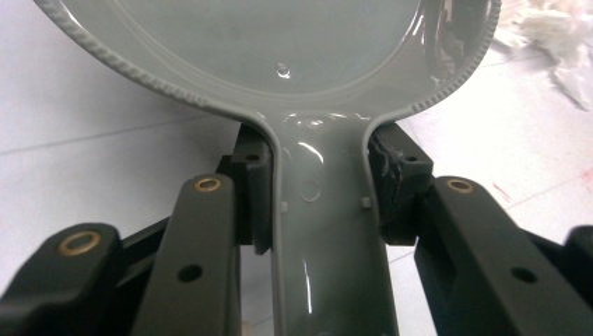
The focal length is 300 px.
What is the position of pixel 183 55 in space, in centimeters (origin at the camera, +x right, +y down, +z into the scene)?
(-4.0, -4.0, 10.8)

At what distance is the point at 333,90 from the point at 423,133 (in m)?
0.076

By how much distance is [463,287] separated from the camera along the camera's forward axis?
0.199ft

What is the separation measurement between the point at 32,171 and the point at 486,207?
15.0 cm

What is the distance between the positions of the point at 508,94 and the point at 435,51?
11.3 centimetres

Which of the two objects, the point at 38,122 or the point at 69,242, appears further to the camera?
the point at 38,122

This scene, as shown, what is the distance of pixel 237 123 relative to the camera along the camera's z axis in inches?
5.68

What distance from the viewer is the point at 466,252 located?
6.0cm

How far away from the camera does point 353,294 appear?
3.22 inches

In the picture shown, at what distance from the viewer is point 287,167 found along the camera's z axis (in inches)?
3.72

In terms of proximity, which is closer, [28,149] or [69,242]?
[69,242]

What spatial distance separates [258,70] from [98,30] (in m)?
0.053

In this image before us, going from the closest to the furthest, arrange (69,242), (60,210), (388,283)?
(69,242)
(388,283)
(60,210)

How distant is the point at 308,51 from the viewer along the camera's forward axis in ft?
0.408

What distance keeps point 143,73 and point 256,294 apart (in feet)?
0.293

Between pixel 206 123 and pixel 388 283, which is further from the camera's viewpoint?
pixel 206 123

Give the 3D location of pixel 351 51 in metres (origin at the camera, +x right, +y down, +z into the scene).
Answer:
(0.024, -0.050, 0.130)

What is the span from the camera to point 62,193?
113mm

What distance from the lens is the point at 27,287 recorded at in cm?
4.9

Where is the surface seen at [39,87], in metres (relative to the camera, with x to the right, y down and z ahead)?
(-0.106, -0.033, 0.124)

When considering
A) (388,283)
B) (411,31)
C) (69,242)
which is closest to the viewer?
(69,242)

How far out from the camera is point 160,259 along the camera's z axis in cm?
5.6
